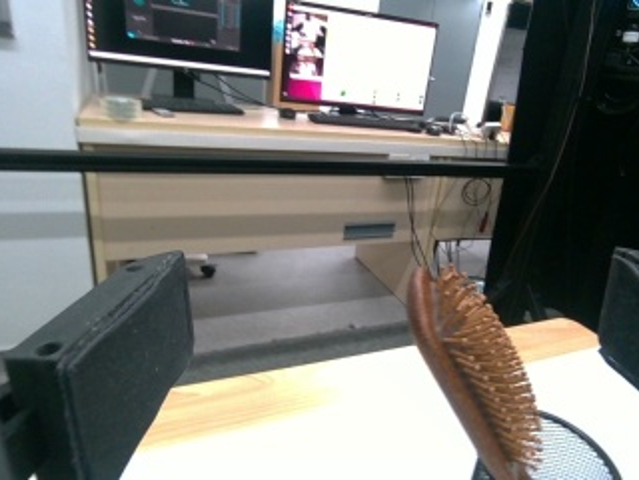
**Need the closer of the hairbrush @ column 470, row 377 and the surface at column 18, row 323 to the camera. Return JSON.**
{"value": "hairbrush @ column 470, row 377"}

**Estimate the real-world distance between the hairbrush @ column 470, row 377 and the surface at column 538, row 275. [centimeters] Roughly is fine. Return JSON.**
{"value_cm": 146}

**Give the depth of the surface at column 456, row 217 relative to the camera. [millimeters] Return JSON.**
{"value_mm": 1736}

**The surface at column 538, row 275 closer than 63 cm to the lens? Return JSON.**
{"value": false}

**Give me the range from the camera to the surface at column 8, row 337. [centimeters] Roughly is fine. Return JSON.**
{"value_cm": 129}

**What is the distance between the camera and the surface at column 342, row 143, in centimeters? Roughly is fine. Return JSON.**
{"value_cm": 141}

